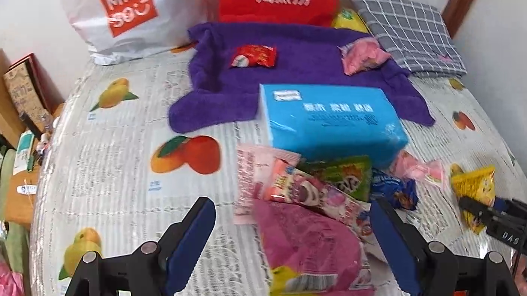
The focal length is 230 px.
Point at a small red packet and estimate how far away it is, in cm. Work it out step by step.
Location: (255, 55)
Edges: (233, 56), (277, 56)
Span in pixels = 277 - 233 = 44 px
Physical span ≈ 6.7 cm
Distance = focal length × physical span / span in pixels = 230 × 6.7 / 44 = 35.0 cm
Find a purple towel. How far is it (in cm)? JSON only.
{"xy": [296, 59], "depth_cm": 37.8}
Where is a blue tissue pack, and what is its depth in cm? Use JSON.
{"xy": [330, 115], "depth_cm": 22.5}
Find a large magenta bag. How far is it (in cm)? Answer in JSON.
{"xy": [311, 249], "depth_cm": 13.9}
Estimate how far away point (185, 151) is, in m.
0.237
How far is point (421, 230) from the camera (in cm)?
22.1
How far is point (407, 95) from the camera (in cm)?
33.6
